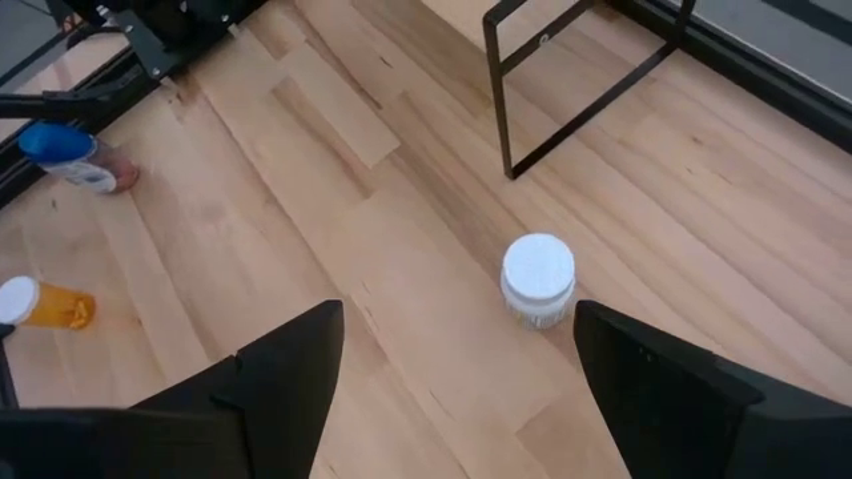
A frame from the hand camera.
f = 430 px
**Question:** In the direction the fingers point, how far is the white bottle at (537,277) ahead of the jaws?
[A] 14.7 cm
[B] 20.6 cm
[C] 28.9 cm
**Answer:** A

**Question:** Relative to the gripper, how far over to the left or right is the white bottle at (537,277)?
[A] 6.0 cm left
[B] 6.0 cm right
**Answer:** B

